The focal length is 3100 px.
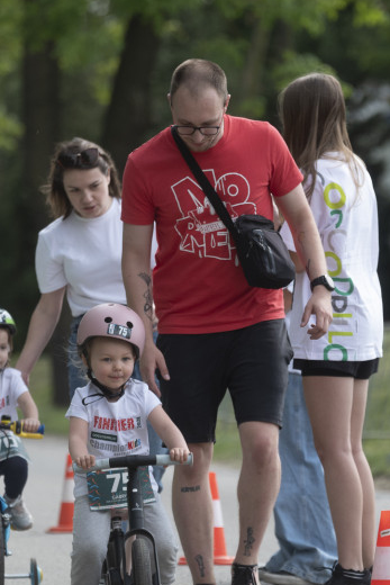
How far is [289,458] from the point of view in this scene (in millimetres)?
15571

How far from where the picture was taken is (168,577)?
1263cm

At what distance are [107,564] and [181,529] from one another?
448 mm

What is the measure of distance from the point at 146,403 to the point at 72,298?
8.58 ft

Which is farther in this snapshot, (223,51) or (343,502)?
(223,51)

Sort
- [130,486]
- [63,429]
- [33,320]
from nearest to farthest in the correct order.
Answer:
[130,486] < [33,320] < [63,429]

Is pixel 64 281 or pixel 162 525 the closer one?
pixel 162 525

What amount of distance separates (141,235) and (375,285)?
1.30 meters

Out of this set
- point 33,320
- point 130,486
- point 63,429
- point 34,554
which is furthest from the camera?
point 63,429

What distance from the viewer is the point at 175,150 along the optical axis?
12629 millimetres

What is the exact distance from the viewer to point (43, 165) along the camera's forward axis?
155ft

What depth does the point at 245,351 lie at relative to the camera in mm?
12681

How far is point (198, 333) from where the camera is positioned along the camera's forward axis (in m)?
12.8

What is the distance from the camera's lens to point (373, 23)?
4925 cm

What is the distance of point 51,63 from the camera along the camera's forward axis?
160 feet

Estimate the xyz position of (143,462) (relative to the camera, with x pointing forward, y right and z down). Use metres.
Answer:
(12.35, -0.21, 0.68)

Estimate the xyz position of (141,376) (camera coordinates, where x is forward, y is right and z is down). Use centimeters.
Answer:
(1426, -25, 39)

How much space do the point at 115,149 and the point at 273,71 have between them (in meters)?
4.46

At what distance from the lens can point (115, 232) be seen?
1535 centimetres

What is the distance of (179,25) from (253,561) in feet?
188

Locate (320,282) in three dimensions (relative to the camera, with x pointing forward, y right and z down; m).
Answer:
(12.51, 0.51, -0.04)

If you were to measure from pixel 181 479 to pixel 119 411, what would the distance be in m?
0.39

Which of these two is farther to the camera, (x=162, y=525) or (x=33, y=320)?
(x=33, y=320)
